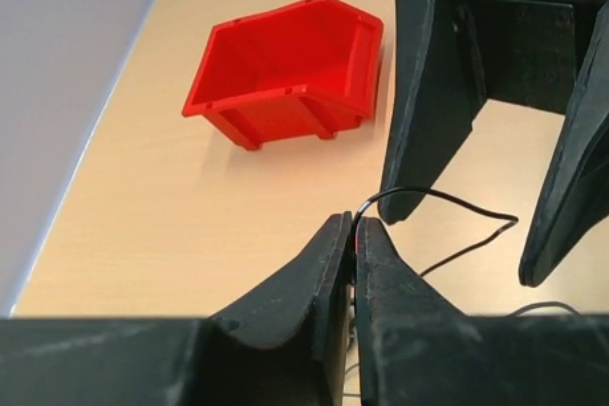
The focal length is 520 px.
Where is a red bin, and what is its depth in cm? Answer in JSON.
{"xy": [289, 70], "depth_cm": 58.8}
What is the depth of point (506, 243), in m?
0.389
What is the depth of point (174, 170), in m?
0.589
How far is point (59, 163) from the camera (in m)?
0.655
